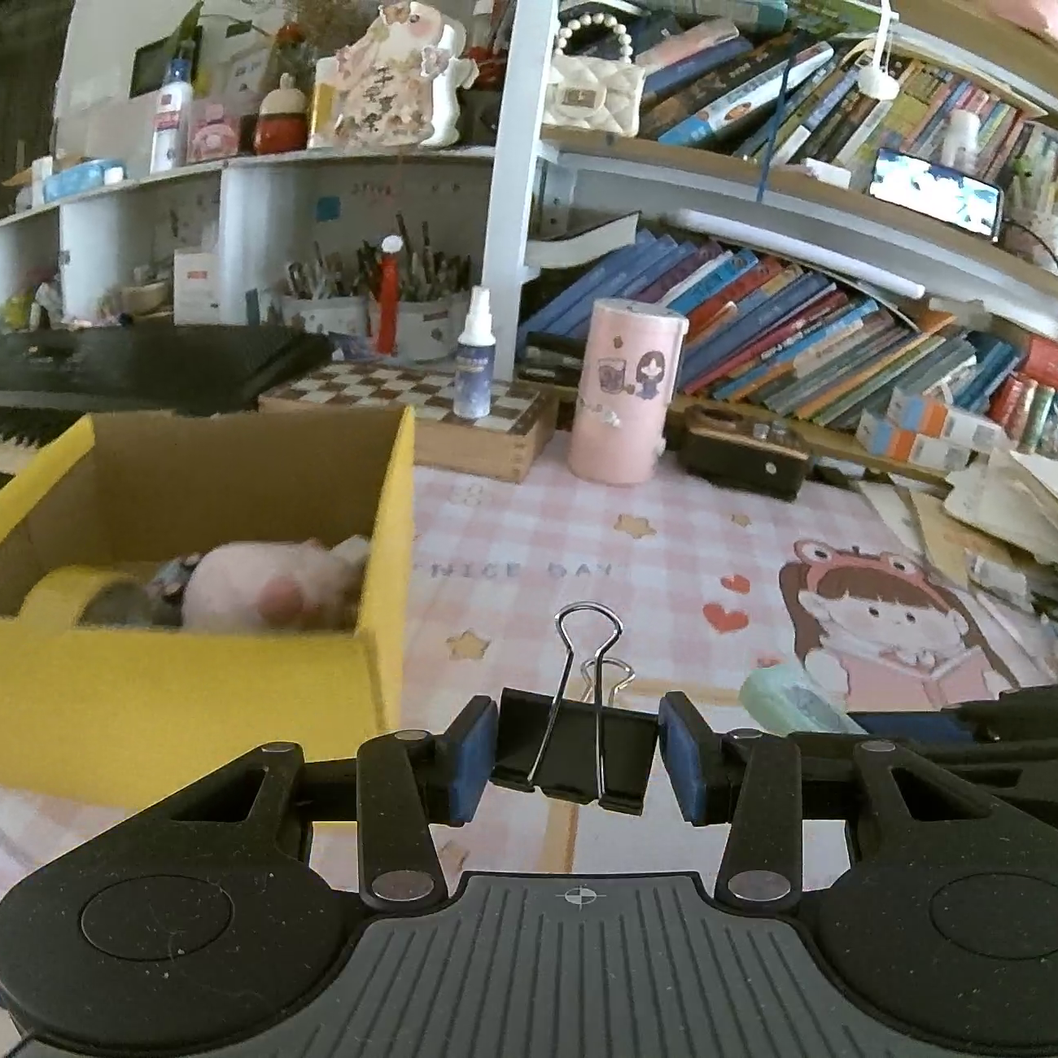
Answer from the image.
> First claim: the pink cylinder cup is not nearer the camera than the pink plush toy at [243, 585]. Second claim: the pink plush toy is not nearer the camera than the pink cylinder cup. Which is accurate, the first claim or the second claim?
the first claim
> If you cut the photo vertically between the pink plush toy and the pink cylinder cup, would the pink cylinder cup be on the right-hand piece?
yes
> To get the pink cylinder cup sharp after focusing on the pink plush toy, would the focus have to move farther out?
yes
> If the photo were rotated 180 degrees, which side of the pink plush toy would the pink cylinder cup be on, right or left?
left
